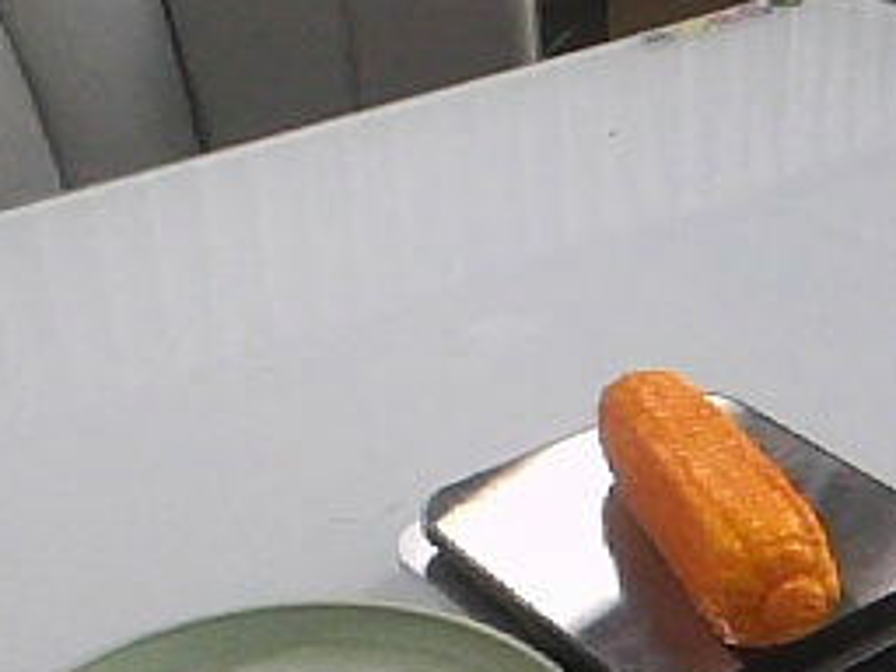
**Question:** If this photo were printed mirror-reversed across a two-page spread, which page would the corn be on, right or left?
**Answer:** Left

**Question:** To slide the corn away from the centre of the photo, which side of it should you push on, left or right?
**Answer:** Left

